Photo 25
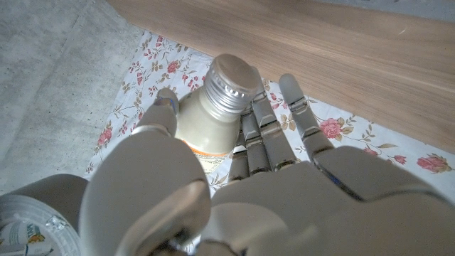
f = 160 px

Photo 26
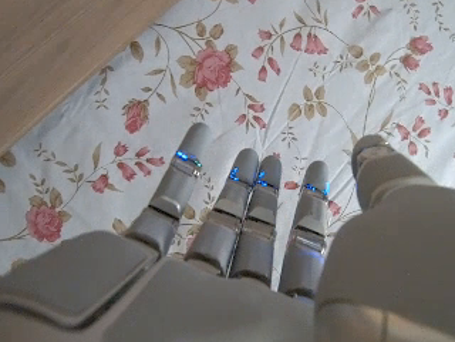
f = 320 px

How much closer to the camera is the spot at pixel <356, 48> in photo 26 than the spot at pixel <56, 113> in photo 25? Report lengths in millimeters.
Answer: 186 millimetres
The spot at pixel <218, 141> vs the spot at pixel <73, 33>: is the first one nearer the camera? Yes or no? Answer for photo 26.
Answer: No
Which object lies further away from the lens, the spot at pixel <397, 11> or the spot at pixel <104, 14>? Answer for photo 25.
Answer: The spot at pixel <104, 14>
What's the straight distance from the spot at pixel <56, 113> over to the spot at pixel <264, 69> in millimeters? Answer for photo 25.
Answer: 872 millimetres
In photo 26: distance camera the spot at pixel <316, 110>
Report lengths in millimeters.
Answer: 487 millimetres
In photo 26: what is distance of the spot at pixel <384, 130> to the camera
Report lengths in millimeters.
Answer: 488 millimetres
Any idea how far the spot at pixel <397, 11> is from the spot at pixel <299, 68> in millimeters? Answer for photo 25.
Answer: 178 millimetres
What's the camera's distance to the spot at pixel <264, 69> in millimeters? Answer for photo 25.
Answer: 426 millimetres
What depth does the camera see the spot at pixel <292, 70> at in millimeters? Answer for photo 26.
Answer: 487 millimetres
